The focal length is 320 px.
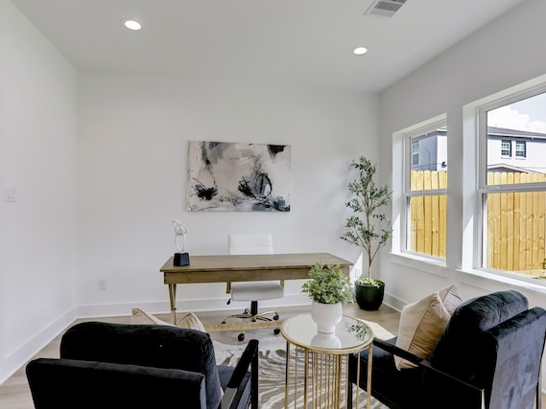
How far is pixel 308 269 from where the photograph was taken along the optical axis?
9.52 feet

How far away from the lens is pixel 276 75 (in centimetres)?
364

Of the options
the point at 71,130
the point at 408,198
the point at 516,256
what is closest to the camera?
the point at 516,256

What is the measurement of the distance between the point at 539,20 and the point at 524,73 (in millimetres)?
345

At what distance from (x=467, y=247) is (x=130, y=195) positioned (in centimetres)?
352

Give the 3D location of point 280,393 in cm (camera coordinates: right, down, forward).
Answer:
(5, 126, 212)

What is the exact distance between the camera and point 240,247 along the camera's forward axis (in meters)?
3.43

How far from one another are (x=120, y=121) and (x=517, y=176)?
3909 millimetres

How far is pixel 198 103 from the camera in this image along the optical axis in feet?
12.4

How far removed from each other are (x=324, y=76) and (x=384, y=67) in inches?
25.4

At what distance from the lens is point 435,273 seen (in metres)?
3.26

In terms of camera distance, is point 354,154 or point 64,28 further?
point 354,154

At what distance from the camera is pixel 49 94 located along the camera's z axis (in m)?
2.92

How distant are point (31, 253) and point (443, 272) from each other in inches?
148

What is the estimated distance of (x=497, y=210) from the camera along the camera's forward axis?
9.10 ft

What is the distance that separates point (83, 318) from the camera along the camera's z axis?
3.48 metres

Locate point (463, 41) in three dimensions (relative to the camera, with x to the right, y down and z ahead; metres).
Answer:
(1.73, -1.48, 2.89)

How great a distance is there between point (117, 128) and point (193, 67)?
1102 mm

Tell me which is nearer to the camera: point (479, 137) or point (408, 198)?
point (479, 137)

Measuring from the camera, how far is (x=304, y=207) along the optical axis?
13.2ft

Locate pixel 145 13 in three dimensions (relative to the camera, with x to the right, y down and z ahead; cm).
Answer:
(-100, -150, 250)

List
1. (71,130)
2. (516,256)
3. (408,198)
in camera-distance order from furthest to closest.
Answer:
(408,198)
(71,130)
(516,256)

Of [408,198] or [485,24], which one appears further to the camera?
[408,198]
